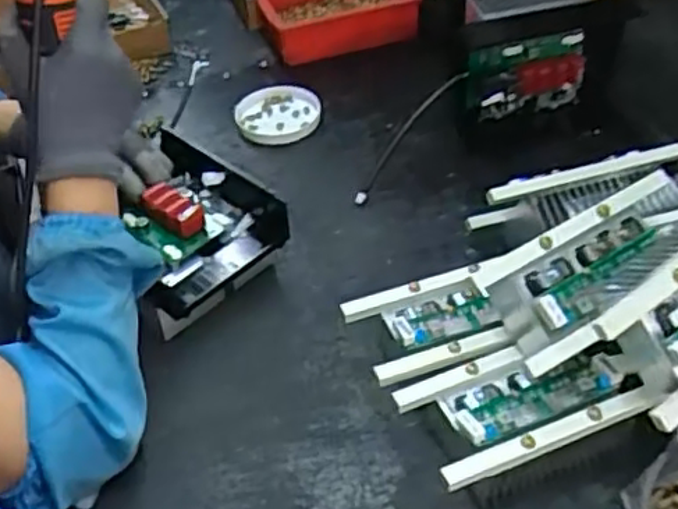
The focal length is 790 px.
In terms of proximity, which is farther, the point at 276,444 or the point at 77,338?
the point at 276,444

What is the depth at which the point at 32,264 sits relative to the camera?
1.834ft

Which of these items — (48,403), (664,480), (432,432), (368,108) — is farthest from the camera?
(368,108)

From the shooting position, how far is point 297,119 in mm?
990

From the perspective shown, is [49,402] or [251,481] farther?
[251,481]

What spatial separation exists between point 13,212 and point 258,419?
483 millimetres

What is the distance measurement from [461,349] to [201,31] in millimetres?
794

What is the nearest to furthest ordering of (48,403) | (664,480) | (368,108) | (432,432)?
1. (48,403)
2. (664,480)
3. (432,432)
4. (368,108)

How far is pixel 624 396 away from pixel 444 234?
0.265 m

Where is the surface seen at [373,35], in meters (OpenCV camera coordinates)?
(0.047, -0.304, 1.100)

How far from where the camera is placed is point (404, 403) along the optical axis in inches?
23.79

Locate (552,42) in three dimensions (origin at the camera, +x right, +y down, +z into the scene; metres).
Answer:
(0.229, -0.230, 0.880)

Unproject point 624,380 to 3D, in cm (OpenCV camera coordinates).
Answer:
(20.6, 9.0, 60.8)

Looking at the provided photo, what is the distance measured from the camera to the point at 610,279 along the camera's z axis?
0.588 metres

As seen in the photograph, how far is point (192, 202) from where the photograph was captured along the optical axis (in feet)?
2.407

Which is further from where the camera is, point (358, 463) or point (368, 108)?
point (368, 108)

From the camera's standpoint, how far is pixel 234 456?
62.9cm

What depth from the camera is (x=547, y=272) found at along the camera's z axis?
0.594m

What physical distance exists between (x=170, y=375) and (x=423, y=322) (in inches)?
8.92

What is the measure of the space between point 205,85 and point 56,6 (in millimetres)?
542

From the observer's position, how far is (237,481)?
2.017 feet

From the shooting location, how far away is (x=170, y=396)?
67.7 centimetres

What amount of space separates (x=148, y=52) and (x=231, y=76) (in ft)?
0.536
